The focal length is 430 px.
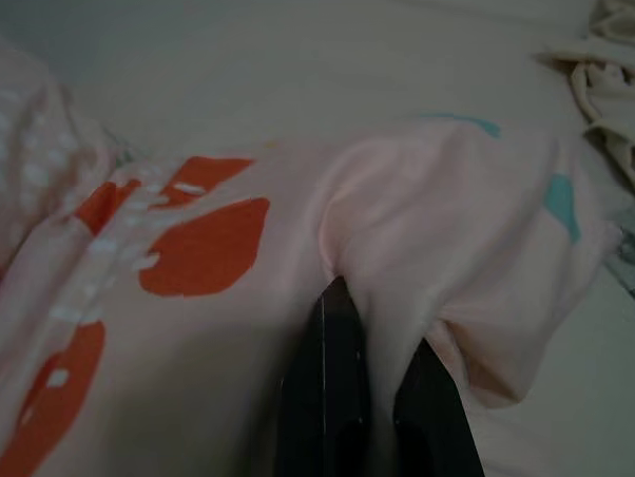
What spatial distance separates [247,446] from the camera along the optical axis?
82mm

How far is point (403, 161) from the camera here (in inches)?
5.01

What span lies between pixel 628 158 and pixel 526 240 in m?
0.57

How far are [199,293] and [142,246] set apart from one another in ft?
0.13

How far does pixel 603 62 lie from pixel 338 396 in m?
0.79

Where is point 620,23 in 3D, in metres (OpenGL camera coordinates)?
(0.522, 0.370, -0.724)

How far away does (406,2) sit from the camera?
85.0 centimetres

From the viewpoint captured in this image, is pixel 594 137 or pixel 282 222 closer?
pixel 282 222

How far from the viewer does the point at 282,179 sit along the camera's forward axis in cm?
13.3

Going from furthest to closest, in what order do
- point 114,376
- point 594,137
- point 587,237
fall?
point 594,137, point 587,237, point 114,376

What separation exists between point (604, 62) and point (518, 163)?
2.263ft

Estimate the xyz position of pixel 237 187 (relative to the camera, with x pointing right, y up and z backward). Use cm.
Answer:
(-2.6, 1.7, -13.9)

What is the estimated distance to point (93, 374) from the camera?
93mm

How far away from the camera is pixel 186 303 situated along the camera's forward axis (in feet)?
0.32

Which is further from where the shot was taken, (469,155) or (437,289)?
(469,155)

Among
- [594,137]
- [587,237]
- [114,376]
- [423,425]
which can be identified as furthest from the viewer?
[594,137]

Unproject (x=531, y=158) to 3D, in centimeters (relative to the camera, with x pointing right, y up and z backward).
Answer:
(6.7, 2.5, -13.2)

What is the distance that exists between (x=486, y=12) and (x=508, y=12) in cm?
4.1

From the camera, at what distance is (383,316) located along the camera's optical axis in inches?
3.11

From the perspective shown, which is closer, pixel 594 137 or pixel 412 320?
pixel 412 320

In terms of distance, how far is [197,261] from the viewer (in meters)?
0.11

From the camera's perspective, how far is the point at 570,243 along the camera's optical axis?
0.393ft
